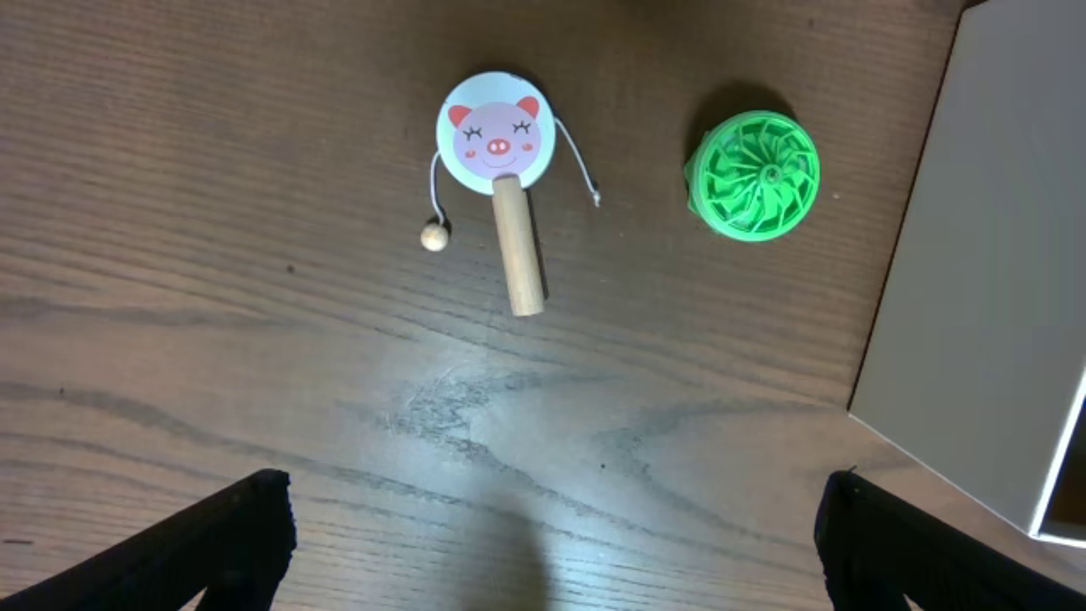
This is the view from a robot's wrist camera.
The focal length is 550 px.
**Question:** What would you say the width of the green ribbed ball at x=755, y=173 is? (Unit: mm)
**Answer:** 52 millimeters.

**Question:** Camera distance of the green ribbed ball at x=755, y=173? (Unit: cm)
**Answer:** 21.7 centimeters.

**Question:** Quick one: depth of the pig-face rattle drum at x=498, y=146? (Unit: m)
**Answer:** 0.230 meters.

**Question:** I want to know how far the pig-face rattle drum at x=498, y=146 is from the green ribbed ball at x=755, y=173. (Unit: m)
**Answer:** 0.105 meters.

